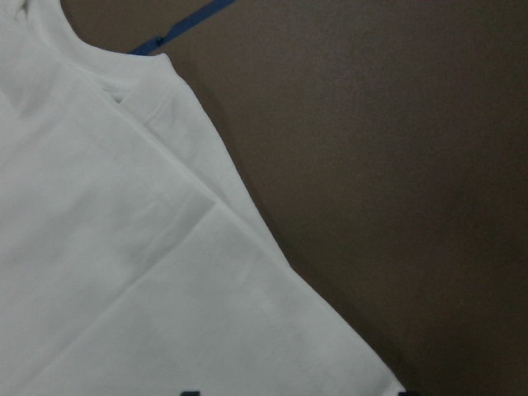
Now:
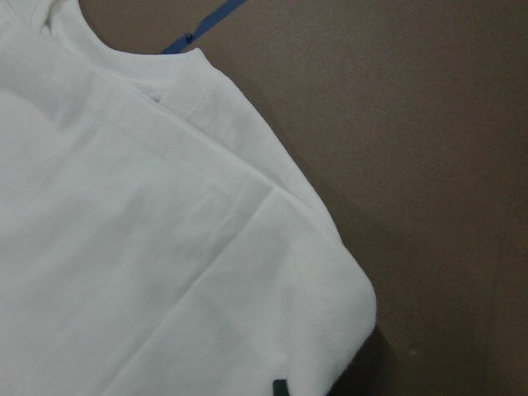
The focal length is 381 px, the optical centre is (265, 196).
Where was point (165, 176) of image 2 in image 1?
[116, 178]
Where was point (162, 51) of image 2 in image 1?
[131, 51]
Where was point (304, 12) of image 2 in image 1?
[272, 30]
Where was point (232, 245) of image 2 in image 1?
[169, 255]
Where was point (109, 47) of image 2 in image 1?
[81, 39]
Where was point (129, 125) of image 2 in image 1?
[88, 122]
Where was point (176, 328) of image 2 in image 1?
[105, 331]
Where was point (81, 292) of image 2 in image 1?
[20, 284]
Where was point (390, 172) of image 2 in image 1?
[329, 201]
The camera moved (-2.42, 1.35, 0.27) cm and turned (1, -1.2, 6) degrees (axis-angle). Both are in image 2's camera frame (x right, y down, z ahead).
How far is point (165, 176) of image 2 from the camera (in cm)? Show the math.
Same point in image 1: (116, 178)
Lens distortion: small
With the camera's turn undone = (116, 178) rotated by (-1, 1.2, -6) degrees = (124, 200)
Parallax in x = 124 − 165 = -41 px
Pixels from centre = 124 − 265 = -141 px
Depth = (focal length × move right − pixels from centre × move ahead) / parallax = (381 × (-2.42) − (-141) × 0.27) / (-41) = (-922.02 − (-38.07)) / (-41) = -883.95 / (-41) = 21.6 cm
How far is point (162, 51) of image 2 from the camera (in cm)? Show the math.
Same point in image 1: (131, 51)
Lens distortion: small
With the camera's turn undone = (131, 51) rotated by (-1, 1.2, -6) degrees = (127, 74)
Parallax in x = 127 − 162 = -35 px
Pixels from centre = 127 − 265 = -138 px
Depth = (focal length × move right − pixels from centre × move ahead) / parallax = (381 × (-2.42) − (-138) × 0.27) / (-35) = (-922.02 − (-37.26)) / (-35) = -884.76 / (-35) = 25.3 cm
